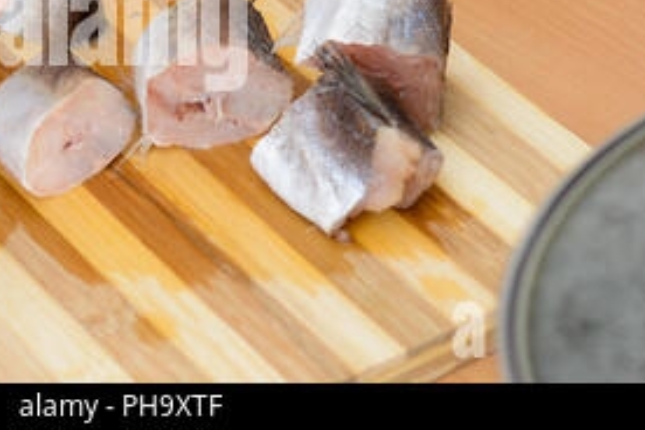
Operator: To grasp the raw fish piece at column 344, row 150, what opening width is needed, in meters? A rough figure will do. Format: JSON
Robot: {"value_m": 0.06}
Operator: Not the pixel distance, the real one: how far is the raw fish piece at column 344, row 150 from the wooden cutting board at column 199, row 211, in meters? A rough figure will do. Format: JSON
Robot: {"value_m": 0.06}
